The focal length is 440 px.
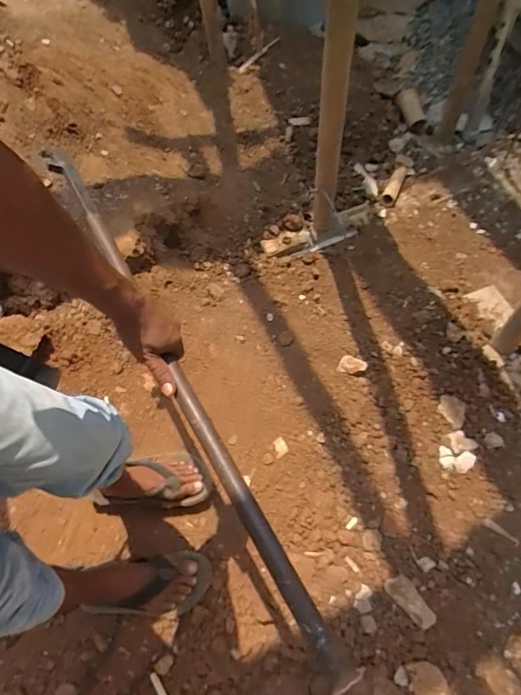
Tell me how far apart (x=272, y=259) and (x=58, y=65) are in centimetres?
97.1

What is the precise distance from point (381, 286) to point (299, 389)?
0.433 metres

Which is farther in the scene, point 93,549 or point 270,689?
point 93,549

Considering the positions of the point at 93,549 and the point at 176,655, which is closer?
the point at 176,655

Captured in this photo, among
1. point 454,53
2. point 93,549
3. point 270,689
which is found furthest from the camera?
point 454,53

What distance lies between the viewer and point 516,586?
946mm

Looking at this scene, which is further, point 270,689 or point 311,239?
point 311,239

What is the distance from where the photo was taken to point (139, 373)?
118.2 cm

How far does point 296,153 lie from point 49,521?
135.7 centimetres

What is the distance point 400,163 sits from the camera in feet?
5.435

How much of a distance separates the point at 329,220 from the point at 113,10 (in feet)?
5.086

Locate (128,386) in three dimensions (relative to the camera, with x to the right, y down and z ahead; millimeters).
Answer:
(-352, 104, 1169)

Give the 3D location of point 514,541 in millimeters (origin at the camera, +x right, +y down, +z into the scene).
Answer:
(577, 439, 989)

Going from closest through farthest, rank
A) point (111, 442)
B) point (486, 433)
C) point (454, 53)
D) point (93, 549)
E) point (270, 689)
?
point (111, 442)
point (270, 689)
point (93, 549)
point (486, 433)
point (454, 53)

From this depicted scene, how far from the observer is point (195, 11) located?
187.9 cm

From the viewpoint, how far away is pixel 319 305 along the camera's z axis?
4.211ft

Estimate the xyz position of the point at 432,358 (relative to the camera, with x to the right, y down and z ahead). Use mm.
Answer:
(472, 30, 1191)

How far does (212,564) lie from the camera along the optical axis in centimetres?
97.0

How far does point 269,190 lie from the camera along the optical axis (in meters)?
1.501

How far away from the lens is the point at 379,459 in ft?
3.501

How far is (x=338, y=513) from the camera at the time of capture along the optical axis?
1.007m

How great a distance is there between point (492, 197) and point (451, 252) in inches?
13.35

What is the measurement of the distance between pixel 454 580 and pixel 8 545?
88.1 centimetres
